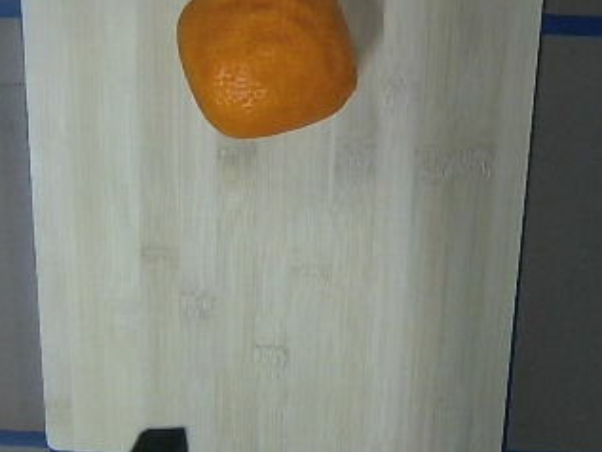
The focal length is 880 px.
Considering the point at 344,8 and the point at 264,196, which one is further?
the point at 264,196

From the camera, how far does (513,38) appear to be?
0.399 m

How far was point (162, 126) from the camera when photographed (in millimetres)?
432

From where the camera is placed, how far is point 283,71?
13.61 inches

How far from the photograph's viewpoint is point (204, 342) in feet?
1.537

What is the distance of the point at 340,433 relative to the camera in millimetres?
479

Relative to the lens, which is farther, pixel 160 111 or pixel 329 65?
pixel 160 111

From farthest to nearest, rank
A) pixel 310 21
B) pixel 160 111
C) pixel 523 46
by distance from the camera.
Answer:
pixel 160 111 > pixel 523 46 > pixel 310 21

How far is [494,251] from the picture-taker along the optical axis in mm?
436

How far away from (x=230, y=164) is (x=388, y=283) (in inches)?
3.91

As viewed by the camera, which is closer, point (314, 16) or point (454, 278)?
point (314, 16)

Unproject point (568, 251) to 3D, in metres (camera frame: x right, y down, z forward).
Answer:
(0.136, 0.013, 0.443)

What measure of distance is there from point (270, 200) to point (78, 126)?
9.9 centimetres

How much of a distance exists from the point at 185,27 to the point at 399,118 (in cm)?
11.4

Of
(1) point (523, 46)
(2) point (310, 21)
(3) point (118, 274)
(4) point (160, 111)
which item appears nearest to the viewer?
(2) point (310, 21)

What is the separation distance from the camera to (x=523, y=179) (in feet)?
1.385

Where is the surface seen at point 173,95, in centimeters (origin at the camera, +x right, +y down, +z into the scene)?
(-6.1, -6.3, 42.6)

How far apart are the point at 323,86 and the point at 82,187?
6.06 inches

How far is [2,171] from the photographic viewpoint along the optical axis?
461 millimetres

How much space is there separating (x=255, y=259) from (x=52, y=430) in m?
0.151

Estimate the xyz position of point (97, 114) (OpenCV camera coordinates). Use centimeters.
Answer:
(-9.8, -5.4, 43.4)

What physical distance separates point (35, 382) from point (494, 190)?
26.8 cm

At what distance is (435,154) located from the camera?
422mm
